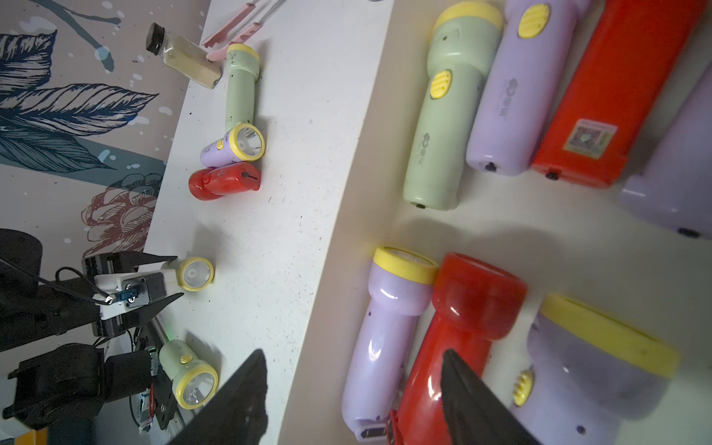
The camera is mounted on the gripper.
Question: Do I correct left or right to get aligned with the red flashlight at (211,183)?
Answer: left

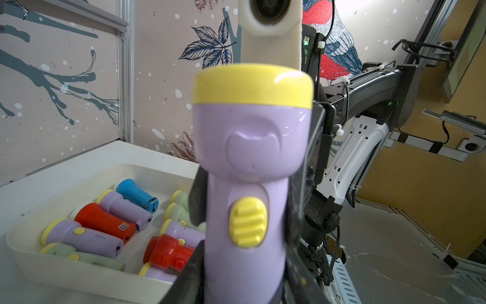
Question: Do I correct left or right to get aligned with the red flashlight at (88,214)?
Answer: left

